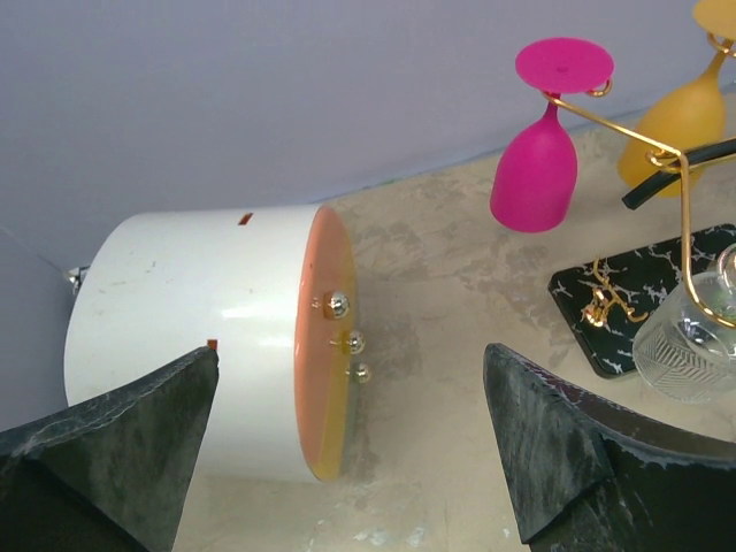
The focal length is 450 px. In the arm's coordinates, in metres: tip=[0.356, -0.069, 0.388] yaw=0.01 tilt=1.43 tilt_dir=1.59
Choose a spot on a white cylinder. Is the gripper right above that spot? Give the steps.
White cylinder: at (238, 282)
Where the gripper would land: (393, 510)
Error right in the picture ≈ -0.092 m
Error up in the picture ≈ 0.108 m
Picture right, in the arm's axes = (cos(yaw), sin(yaw)) = (cos(0.01), sin(0.01)) = (1.000, 0.010)
Picture up, in the arm's axes = (-sin(yaw), cos(yaw)) = (-0.010, 1.000)
Move = error right × picture right + error up × picture up = -0.092 × (1.000, 0.010) + 0.108 × (-0.010, 1.000) = (-0.093, 0.107) m
New position = tip + move = (0.356, -0.069) + (-0.093, 0.107) = (0.263, 0.038) m
Length of the move = √((-0.093)² + 0.107²) = 0.142 m
Lined up (within 0.02 m)? 0.142 ≥ 0.02, so no
